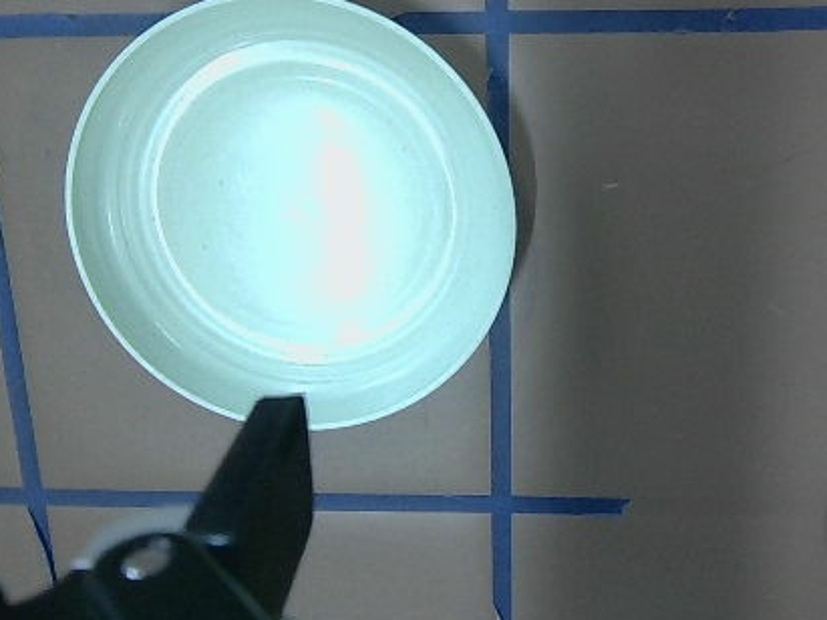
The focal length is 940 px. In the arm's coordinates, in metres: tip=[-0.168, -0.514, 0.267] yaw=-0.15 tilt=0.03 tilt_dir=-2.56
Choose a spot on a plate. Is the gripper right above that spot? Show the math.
Plate: pixel (292, 194)
Where the gripper would land: (574, 142)
Offset right in the image ≈ -0.126 m
Offset up in the image ≈ -0.022 m
Image right, in the arm's axes = (cos(yaw), sin(yaw)) = (cos(-0.15), sin(-0.15)) = (0.989, -0.149)
Image up, in the arm's axes = (-sin(yaw), cos(yaw)) = (0.149, 0.989)
Move = offset right * image right + offset up * image up = -0.126 * (0.989, -0.149) + (-0.022) * (0.149, 0.989) = (-0.128, -0.003) m
New position = tip + move = (-0.168, -0.514) + (-0.128, -0.003) = (-0.296, -0.517) m
Length of the move = sqrt((-0.128)^2 + (-0.003)^2) = 0.128 m
Lined up (within 0.02 m)? 0.128 >= 0.02, so no
